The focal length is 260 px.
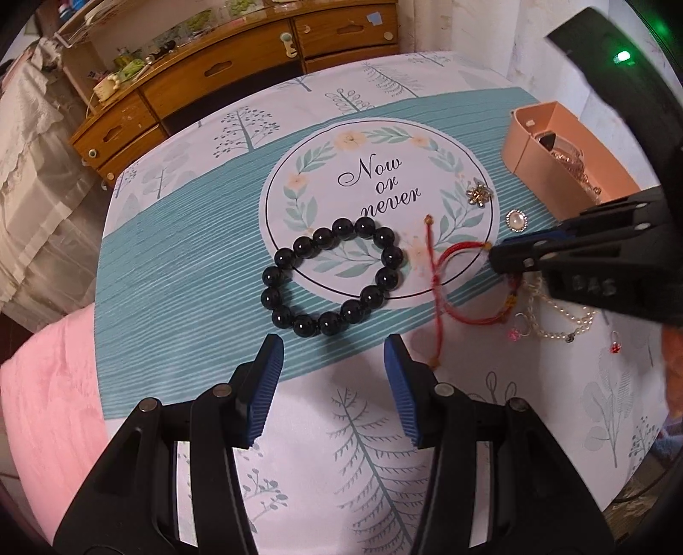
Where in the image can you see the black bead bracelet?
[332, 273]

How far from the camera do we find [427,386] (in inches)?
2.97

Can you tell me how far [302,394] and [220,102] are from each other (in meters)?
0.867

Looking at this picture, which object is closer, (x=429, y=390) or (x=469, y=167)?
(x=429, y=390)

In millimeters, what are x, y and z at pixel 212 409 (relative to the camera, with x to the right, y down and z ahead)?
(-38, 43, 66)

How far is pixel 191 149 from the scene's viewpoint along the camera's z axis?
11.35 inches

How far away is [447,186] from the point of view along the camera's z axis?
19.9 centimetres

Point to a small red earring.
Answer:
[615, 348]

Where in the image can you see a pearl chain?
(554, 316)

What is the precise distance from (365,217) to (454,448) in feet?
0.516

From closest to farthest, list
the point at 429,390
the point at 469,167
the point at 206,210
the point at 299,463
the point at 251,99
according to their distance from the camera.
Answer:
the point at 429,390
the point at 299,463
the point at 469,167
the point at 206,210
the point at 251,99

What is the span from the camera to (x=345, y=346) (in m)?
0.160

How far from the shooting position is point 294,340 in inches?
6.53

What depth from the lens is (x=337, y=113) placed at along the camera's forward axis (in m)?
0.264

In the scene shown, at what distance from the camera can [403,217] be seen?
0.192m

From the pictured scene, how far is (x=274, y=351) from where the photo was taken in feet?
0.354

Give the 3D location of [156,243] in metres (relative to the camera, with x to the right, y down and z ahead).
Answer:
(-0.186, -0.026, 0.226)

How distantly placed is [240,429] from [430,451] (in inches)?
4.75

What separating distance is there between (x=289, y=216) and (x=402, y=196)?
9.2cm
